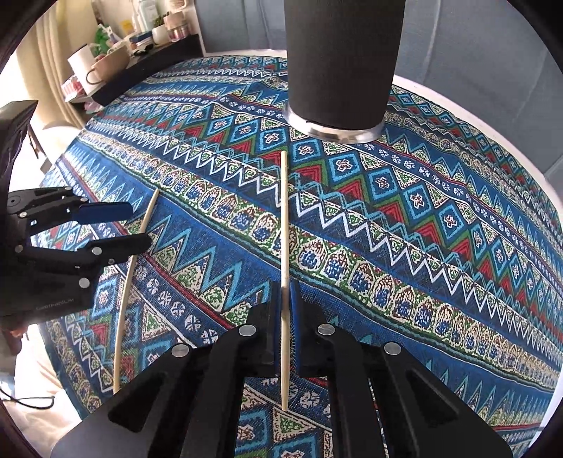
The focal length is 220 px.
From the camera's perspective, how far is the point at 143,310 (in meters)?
0.127

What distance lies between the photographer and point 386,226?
148mm

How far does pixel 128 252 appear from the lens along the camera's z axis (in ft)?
0.419

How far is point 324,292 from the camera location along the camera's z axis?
0.424 ft

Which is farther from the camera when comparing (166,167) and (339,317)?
(166,167)

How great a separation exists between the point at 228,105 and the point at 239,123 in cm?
4.9

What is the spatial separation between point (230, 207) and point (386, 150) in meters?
0.160

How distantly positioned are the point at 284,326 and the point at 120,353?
0.128m

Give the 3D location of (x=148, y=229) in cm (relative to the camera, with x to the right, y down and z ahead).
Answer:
(-11.2, -0.4, 15.8)

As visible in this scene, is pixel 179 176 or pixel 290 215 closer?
pixel 290 215

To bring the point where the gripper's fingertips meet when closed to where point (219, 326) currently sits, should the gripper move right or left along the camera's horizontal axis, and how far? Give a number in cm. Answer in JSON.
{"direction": "left", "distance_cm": 4.0}

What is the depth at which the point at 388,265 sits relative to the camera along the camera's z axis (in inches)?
5.28

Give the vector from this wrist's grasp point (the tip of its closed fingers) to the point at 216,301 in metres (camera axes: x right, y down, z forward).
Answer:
(-0.042, 0.006, 0.000)

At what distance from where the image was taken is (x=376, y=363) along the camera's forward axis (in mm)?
60

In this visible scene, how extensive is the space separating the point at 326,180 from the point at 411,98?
252 millimetres

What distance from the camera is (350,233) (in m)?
0.147

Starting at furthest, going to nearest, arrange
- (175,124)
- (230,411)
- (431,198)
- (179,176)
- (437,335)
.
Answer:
(175,124)
(179,176)
(431,198)
(437,335)
(230,411)

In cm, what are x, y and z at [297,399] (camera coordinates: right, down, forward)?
(1.0, 9.6, 9.9)

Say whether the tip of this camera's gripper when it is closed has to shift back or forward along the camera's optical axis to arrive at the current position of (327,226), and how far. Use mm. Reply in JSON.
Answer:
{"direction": "forward", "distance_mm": 21}

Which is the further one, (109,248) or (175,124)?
(175,124)

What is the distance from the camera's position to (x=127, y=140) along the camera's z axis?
23.1 centimetres

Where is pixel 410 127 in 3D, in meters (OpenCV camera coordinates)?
(0.157, -0.130, 0.204)

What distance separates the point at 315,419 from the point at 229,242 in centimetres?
13.1

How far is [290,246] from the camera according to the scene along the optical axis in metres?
0.145

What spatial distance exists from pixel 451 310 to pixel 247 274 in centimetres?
15.0

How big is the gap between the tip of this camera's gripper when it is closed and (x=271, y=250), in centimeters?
3.1

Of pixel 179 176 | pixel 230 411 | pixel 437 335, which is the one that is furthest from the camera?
pixel 179 176
